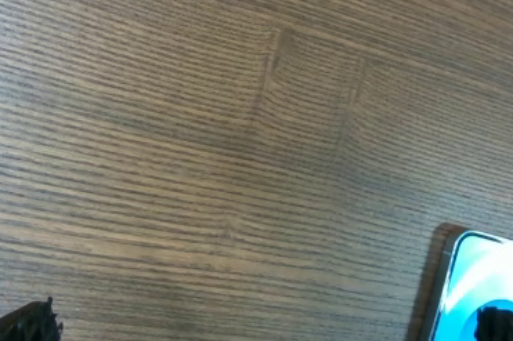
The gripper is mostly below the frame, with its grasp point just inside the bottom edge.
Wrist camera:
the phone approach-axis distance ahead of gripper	88 mm.
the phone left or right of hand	Right.
